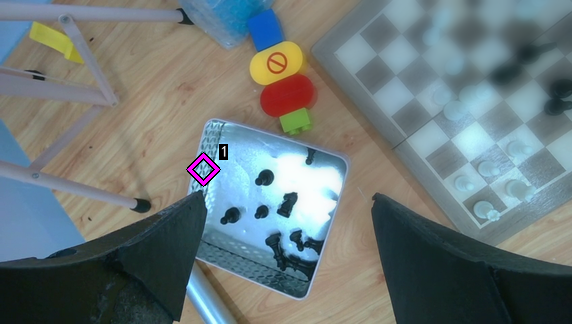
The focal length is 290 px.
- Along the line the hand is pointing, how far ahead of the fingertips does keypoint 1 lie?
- Still 0.145 metres.
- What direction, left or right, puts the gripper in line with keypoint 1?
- Confirmed: left.
